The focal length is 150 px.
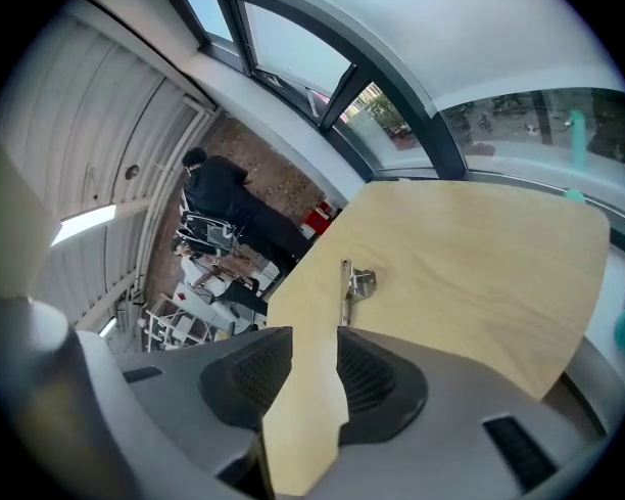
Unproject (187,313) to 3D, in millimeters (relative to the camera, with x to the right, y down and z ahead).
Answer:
(-3088, 1560, 3050)

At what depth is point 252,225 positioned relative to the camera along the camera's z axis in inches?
45.41

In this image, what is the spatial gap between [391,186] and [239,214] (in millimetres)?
1057

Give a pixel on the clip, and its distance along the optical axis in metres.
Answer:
[353, 285], 0.263 metres

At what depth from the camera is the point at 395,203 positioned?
327mm

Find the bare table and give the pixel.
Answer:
(477, 264)

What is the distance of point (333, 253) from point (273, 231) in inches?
33.73

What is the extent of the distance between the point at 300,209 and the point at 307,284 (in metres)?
2.308

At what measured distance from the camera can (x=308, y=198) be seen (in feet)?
8.379

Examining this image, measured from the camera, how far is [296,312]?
403 millimetres

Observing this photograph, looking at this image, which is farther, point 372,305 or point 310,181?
point 310,181

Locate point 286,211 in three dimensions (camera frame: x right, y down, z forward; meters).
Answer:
(-0.446, -0.664, 2.576)

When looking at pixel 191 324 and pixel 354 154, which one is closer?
pixel 354 154

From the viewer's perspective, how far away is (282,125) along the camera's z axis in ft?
3.777

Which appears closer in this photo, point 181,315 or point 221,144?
point 221,144

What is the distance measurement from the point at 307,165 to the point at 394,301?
66.03 inches

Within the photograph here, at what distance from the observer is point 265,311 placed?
5.929ft

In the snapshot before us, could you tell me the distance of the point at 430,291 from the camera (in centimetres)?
16.6

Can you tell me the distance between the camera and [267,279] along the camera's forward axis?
2887 millimetres
